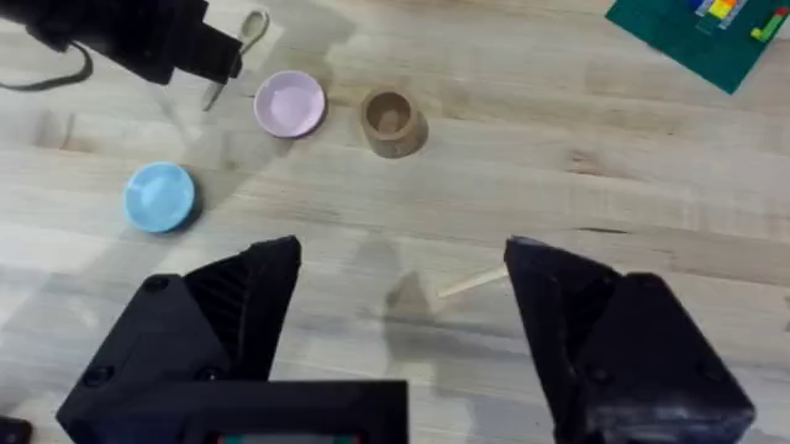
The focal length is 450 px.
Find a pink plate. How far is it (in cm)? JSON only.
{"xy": [289, 104], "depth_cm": 50.7}
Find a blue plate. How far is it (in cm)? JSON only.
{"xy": [161, 186], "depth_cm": 49.9}
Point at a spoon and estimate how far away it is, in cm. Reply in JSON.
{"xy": [256, 22], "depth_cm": 53.4}
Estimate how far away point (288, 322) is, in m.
0.467
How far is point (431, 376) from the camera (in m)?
0.450
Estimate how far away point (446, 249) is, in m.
0.472
